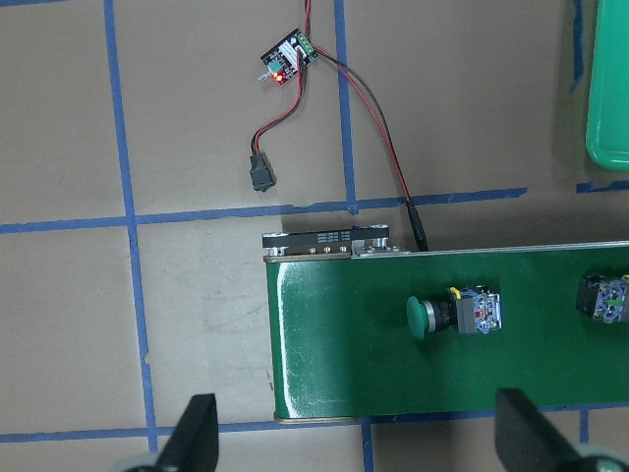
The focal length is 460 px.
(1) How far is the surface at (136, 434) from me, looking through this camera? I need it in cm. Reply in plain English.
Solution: Close to 51.1 cm.
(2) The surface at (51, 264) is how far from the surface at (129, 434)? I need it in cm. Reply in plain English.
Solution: 20.8 cm or so.
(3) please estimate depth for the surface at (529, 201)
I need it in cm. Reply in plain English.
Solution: Roughly 48.0 cm.
